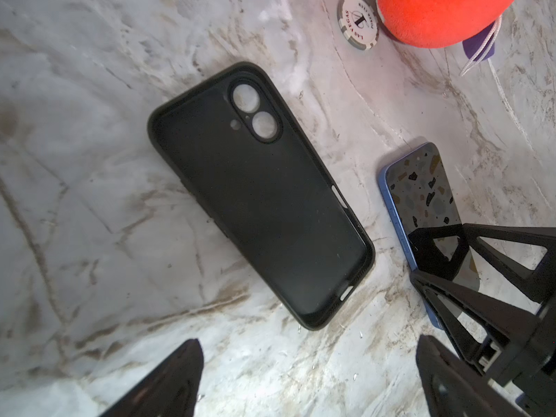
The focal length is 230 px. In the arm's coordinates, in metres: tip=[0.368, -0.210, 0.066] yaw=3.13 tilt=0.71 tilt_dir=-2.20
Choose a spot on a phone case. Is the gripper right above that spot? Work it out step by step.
Phone case: pixel (259, 195)
Going straight down, the gripper lands at: (266, 316)
Offset right in the picture ~ -0.007 m
Offset up in the picture ~ 0.069 m
Picture right, in the arm's axes = (cos(yaw), sin(yaw)) = (cos(3.13), sin(3.13)) = (-1.000, 0.012)
Picture up, in the arm's axes = (-sin(yaw), cos(yaw)) = (-0.012, -1.000)
Move = offset right * picture right + offset up * picture up = -0.007 * (-1.000, 0.012) + 0.069 * (-0.012, -1.000) = (0.006, -0.069) m
Goal = tip + move = (0.368, -0.210) + (0.006, -0.069) = (0.374, -0.279) m
Distance to move = sqrt(0.006**2 + (-0.069)**2) = 0.069 m
Lined up (within 0.02 m)? 0.069 >= 0.02, so no
